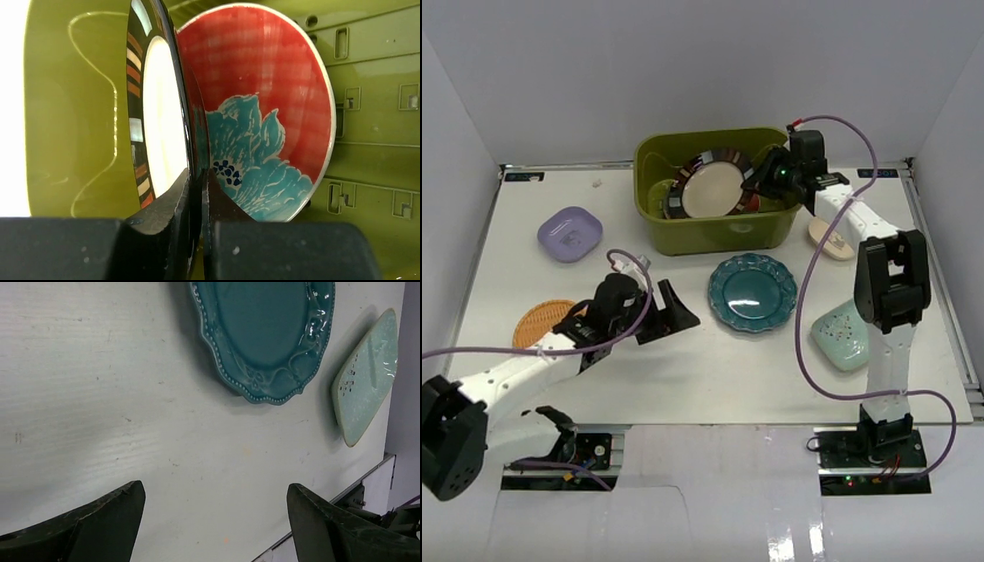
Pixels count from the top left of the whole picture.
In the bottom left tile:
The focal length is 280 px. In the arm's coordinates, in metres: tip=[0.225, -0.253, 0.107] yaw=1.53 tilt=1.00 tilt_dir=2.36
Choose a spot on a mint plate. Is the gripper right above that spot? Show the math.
Mint plate: at (365, 375)
Where the gripper would land: (131, 461)
Offset right in the image ~ 0.396 m
Offset up in the image ~ 0.080 m
Image right, in the arm's axes = (cos(yaw), sin(yaw)) = (cos(1.53), sin(1.53)) = (0.041, 0.999)
Image up, in the arm's axes = (-sin(yaw), cos(yaw)) = (-0.999, 0.041)
Move = offset right * image right + offset up * image up = 0.396 * (0.041, 0.999) + 0.080 * (-0.999, 0.041) = (-0.064, 0.399) m
Target = tip + move = (0.225, -0.253) + (-0.064, 0.399) = (0.161, 0.146) m
Distance to move = sqrt((-0.064)**2 + 0.399**2) = 0.404 m
Lined up (within 0.02 m)? 0.404 >= 0.02, so no
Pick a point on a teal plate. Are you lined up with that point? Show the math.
Teal plate: at (265, 336)
Where the gripper would land: (131, 461)
Offset right in the image ~ 0.139 m
Offset up in the image ~ 0.104 m
Image right, in the arm's axes = (cos(yaw), sin(yaw)) = (cos(1.53), sin(1.53)) = (0.041, 0.999)
Image up, in the arm's axes = (-sin(yaw), cos(yaw)) = (-0.999, 0.041)
Move = offset right * image right + offset up * image up = 0.139 * (0.041, 0.999) + 0.104 * (-0.999, 0.041) = (-0.098, 0.143) m
Target = tip + move = (0.225, -0.253) + (-0.098, 0.143) = (0.127, -0.110) m
Distance to move = sqrt((-0.098)**2 + 0.143**2) = 0.173 m
Lined up (within 0.02 m)? 0.173 >= 0.02, so no
